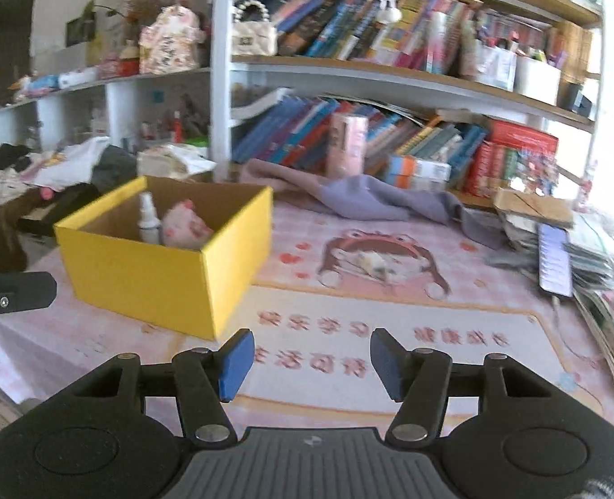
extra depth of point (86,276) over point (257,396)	2.4 inches
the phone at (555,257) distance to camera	19.3 inches
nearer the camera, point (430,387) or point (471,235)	point (430,387)
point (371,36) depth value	26.4 inches
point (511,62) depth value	21.7 inches
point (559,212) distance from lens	21.7 inches
